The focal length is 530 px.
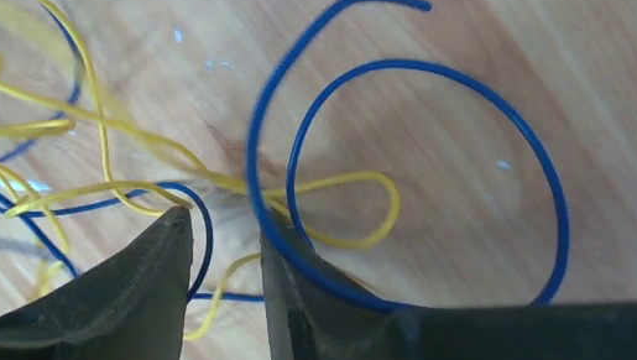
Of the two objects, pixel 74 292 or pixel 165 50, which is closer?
pixel 74 292

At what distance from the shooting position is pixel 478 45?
0.360ft

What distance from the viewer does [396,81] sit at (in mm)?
119

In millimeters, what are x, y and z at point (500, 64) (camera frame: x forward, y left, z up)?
(110, -36, 23)

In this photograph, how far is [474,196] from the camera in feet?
0.417

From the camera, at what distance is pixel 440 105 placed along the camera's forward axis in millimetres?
119

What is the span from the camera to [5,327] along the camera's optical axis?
0.220ft

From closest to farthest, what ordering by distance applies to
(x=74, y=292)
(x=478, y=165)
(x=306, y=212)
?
1. (x=74, y=292)
2. (x=478, y=165)
3. (x=306, y=212)

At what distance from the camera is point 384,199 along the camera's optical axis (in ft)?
0.444

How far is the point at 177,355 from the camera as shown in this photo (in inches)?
4.85

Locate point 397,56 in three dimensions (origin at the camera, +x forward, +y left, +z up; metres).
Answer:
(0.116, -0.017, 0.027)

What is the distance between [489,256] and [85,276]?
92mm

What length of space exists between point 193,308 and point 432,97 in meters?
0.113

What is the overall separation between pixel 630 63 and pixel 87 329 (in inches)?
4.04

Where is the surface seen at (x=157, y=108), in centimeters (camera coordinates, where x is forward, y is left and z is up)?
(14.3, 4.5, 2.0)

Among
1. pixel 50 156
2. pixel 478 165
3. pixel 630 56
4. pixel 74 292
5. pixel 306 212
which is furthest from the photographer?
pixel 50 156

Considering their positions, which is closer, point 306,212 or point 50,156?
point 306,212

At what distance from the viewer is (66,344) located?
5.3cm

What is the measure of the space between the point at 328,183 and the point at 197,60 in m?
0.046

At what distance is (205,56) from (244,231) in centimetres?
5.4

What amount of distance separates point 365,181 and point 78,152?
3.69 inches

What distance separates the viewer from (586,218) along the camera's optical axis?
122 mm
